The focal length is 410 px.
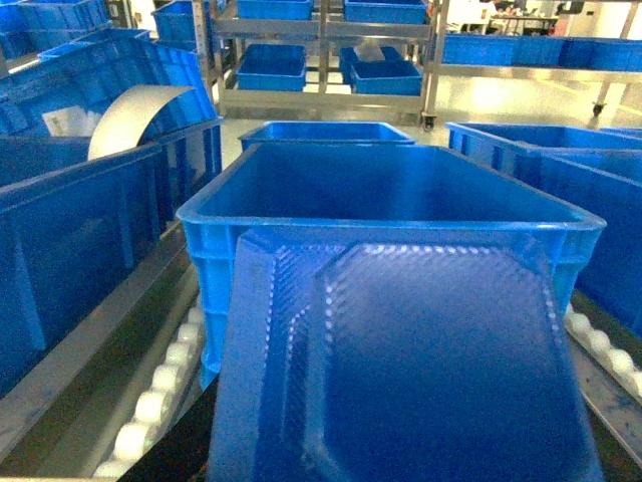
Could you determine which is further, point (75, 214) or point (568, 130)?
point (568, 130)

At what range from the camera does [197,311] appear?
48.5cm

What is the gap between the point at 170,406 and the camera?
36.0 cm

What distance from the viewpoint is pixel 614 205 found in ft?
1.591

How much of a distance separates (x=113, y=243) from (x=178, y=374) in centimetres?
22.5

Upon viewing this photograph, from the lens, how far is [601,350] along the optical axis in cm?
44.6

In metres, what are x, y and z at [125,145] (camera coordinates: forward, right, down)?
(0.581, -0.294, -0.153)

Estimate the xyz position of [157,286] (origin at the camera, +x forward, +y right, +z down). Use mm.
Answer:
(507, -216, 44)

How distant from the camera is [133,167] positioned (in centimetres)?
55.7

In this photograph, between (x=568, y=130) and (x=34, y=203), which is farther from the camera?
(x=568, y=130)

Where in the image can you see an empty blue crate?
(391, 215)

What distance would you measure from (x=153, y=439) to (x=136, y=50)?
62.7cm

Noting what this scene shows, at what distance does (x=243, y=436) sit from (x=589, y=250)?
1.028 feet

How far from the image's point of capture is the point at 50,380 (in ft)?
1.092

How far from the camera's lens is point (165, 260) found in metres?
0.560

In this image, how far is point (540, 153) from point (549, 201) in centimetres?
33.9

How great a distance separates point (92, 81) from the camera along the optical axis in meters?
0.651

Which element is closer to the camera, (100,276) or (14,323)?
(14,323)
